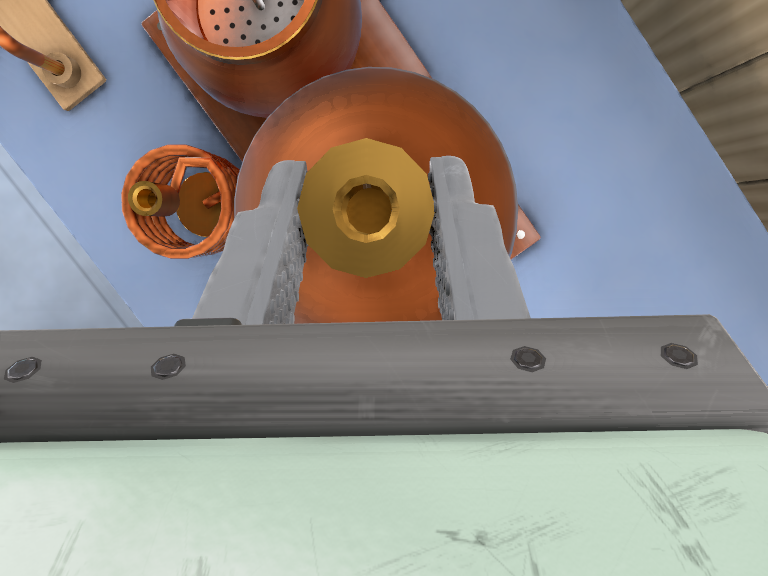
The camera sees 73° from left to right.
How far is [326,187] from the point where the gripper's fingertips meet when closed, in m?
0.028

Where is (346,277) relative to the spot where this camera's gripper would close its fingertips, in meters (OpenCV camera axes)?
(-0.008, 0.027, 0.017)

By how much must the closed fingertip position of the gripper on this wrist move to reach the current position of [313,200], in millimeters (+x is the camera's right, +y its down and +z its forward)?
(-14, 8, -25)

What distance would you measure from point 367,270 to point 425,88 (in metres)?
0.090

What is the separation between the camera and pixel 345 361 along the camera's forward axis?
7.3cm

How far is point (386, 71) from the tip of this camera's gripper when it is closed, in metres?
0.061

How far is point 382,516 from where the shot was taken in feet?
0.179

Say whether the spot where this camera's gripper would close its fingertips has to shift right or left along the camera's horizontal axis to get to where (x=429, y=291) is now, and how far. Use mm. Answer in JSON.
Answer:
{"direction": "right", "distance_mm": 21}

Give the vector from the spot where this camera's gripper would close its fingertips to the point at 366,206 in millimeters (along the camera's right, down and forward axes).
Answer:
(-1, 7, -8)

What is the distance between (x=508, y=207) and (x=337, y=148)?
0.088 meters

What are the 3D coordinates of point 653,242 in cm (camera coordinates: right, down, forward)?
(26.4, -4.5, 51.0)

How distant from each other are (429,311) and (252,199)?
78mm

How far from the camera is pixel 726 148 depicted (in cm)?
65.1

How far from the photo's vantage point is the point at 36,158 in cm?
51.0

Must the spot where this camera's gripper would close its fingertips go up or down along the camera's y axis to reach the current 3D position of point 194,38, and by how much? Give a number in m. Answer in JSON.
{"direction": "up", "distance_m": 0.125}

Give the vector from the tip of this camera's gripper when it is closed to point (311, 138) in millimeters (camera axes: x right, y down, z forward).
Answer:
(-20, -20, 18)

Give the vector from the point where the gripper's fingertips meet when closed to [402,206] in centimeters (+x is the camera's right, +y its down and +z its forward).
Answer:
(0.9, 1.0, -2.6)

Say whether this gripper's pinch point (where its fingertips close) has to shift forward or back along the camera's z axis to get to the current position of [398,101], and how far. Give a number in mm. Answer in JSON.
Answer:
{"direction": "forward", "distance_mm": 23}

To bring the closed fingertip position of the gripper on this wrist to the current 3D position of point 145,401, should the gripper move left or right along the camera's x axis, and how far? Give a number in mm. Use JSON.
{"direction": "left", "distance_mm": 27}

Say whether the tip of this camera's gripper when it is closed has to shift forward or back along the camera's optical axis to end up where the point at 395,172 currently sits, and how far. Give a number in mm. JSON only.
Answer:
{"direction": "back", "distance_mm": 27}
